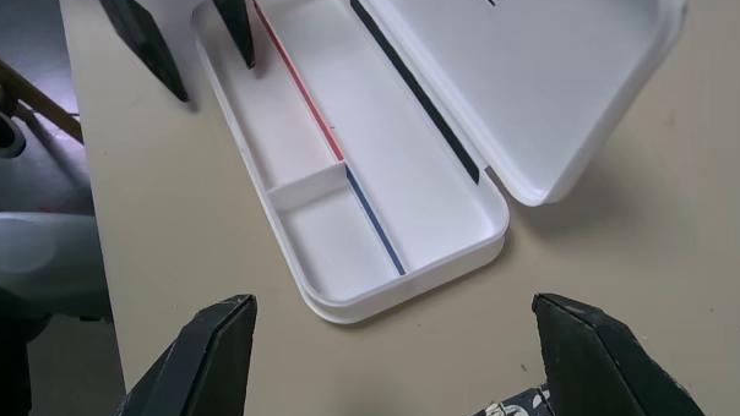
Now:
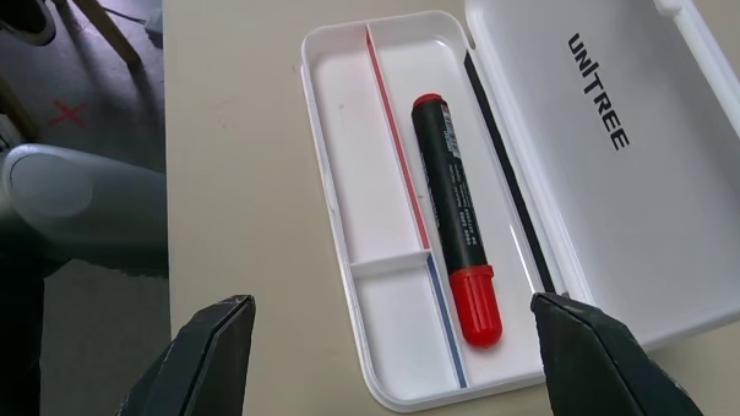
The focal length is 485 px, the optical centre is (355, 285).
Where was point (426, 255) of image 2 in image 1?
[343, 167]
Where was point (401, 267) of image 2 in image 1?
[324, 191]
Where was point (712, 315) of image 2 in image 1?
[603, 100]
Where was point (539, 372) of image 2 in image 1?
[478, 245]
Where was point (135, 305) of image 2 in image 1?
hidden
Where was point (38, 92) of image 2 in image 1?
[23, 203]
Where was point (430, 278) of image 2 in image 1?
[354, 192]
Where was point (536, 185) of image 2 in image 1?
[436, 80]
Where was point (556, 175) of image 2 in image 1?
[450, 61]
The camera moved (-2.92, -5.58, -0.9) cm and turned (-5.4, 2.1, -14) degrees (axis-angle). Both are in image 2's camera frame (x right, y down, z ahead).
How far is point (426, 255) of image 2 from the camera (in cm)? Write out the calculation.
Same point in image 1: (343, 167)
Lens distortion: small
With the camera's turn undone = (343, 167) rotated by (5.4, -2.1, 14) degrees = (360, 116)
Disparity in y = 116 - 255 = -139 px
Pixels from centre = 116 - 285 = -169 px
Depth = (focal length * move down - pixels from centre * move ahead) / disparity = (485 * (-5.58) - (-169) * (-0.9)) / (-139) = (-2706.3 - 152.1) / (-139) = -2858.4 / (-139) = 20.6 cm
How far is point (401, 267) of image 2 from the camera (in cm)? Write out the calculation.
Same point in image 1: (324, 191)
Lens distortion: small
With the camera's turn undone = (324, 191) rotated by (5.4, -2.1, 14) degrees = (335, 136)
Disparity in y = 136 - 267 = -131 px
Pixels from centre = 136 - 285 = -149 px
Depth = (focal length * move down - pixels from centre * move ahead) / disparity = (485 * (-5.58) - (-149) * (-0.9)) / (-131) = (-2706.3 - 134.1) / (-131) = -2840.4 / (-131) = 21.7 cm
